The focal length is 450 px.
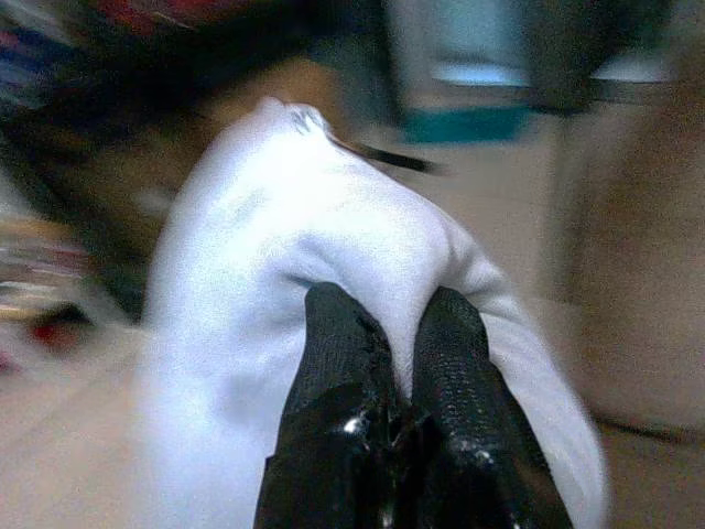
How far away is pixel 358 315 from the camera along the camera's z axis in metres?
0.07

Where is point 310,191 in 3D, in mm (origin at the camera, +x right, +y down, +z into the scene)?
(-12, -18, 121)

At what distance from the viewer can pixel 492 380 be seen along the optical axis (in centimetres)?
6.5

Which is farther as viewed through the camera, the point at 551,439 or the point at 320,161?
the point at 320,161

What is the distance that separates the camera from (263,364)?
115 millimetres

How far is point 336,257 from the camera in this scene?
93mm

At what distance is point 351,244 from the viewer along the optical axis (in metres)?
0.09

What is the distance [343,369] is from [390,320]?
0.01 m

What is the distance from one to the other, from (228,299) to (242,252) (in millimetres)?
13

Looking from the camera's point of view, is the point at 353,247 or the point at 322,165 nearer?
the point at 353,247

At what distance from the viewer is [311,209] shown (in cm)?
11.1

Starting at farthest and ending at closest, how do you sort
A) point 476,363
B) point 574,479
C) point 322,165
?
1. point 322,165
2. point 574,479
3. point 476,363

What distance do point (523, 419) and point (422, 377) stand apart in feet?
0.05

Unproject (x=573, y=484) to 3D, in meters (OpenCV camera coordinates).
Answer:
(0.046, 0.047, 0.093)

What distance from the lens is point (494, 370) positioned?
6.7 centimetres

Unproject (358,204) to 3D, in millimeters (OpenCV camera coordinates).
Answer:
(1, -12, 101)

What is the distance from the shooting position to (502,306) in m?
0.11

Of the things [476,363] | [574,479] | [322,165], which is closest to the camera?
[476,363]

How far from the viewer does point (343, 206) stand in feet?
0.34

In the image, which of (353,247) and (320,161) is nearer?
(353,247)

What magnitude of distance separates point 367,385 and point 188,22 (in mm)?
1142

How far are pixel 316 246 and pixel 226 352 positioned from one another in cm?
4.6
